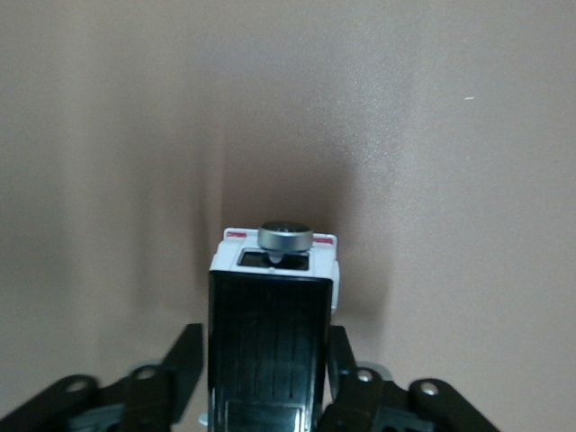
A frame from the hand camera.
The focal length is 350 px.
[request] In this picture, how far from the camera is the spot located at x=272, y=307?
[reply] Approximately 12.2 cm
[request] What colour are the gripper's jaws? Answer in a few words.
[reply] They are black.
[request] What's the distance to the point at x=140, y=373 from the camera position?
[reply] Approximately 11.3 cm
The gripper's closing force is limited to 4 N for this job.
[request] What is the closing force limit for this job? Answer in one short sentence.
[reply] The closing force limit is 4 N.
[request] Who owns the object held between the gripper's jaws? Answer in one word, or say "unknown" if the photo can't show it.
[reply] Unknown
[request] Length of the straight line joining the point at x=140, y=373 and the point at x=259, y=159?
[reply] Approximately 9.9 cm
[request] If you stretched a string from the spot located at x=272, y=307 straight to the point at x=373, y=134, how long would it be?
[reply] Approximately 9.0 cm
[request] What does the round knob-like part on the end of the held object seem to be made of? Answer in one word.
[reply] Metal
